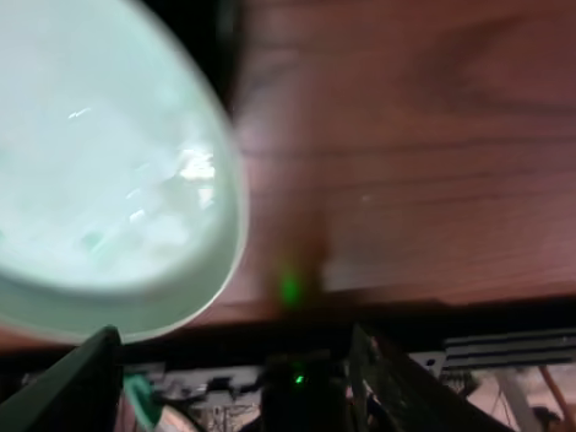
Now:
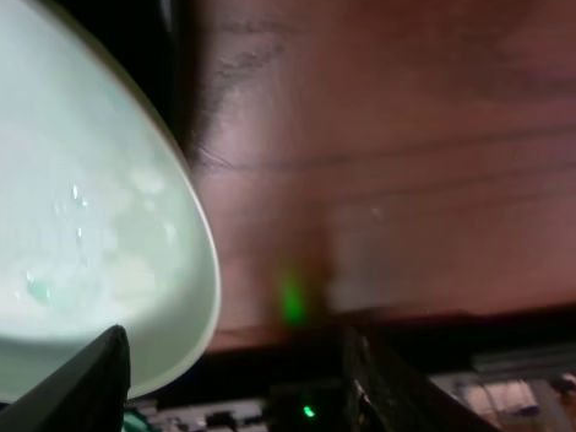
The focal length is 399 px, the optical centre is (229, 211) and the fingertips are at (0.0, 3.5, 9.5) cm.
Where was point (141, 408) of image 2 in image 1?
[150, 371]
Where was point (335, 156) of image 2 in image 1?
[334, 150]
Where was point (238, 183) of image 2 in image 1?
[255, 168]
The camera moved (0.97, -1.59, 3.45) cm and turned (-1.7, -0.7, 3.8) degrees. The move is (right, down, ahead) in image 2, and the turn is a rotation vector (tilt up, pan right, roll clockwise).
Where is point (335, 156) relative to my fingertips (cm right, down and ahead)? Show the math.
Same point in image 1: (334, 150)
Lens distortion: small
Without the rotation = (334, 150) rotated by (1.7, 0.7, -3.8) degrees = (335, 131)
Parallax in y = 131 - 156 = -25 px
Pixels from centre = 131 - 211 = -80 px
Depth = (focal length * move down - pixels from centre * move ahead) / parallax = (399 * (-1.59) - (-80) * 3.45) / (-25) = (-634.41 - (-276)) / (-25) = -358.41 / (-25) = 14.3 cm
Right of the camera = (x - centre x) * depth / focal length = (335 - 229) * 14.3 / 399 = 3.8 cm
Down from the camera = (y - centre y) * depth / focal length = (156 - 211) * 14.3 / 399 = -2.0 cm
Offset = (right, down, depth) - fingertips = (3.8, -2.0, 14.3) - (0.0, 3.5, 9.5) = (3.8, -5.5, 4.8) cm
Between the fingers? no
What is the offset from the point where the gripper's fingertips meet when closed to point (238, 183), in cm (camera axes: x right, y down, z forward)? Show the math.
Same point in image 1: (255, 168)
Lens distortion: small
Without the rotation = (255, 168) rotated by (1.7, 0.7, -3.8) degrees = (257, 154)
Parallax in y = 154 - 183 = -29 px
Pixels from centre = 154 - 211 = -57 px
Depth = (focal length * move down - pixels from centre * move ahead) / parallax = (399 * (-1.59) - (-57) * 3.45) / (-29) = (-634.41 - (-196.65)) / (-29) = -437.76 / (-29) = 15.1 cm
Right of the camera = (x - centre x) * depth / focal length = (238 - 229) * 15.1 / 399 = 0.3 cm
Down from the camera = (y - centre y) * depth / focal length = (183 - 211) * 15.1 / 399 = -1.1 cm
Offset = (right, down, depth) - fingertips = (0.3, -1.1, 15.1) - (0.0, 3.5, 9.5) = (0.3, -4.6, 5.6) cm
Between the fingers? no
